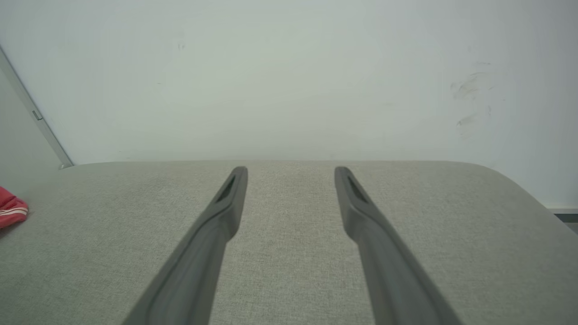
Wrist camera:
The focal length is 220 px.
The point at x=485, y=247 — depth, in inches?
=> Approximately 10.5 inches.
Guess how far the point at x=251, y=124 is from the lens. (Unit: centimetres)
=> I'd estimate 67.1 centimetres.
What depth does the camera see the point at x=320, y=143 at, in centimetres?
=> Roughly 67.0 centimetres.
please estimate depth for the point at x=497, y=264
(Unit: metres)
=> That's 0.245 metres.
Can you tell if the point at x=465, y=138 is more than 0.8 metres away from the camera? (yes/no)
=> No
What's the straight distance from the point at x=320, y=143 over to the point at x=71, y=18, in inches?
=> 31.4 inches or so.
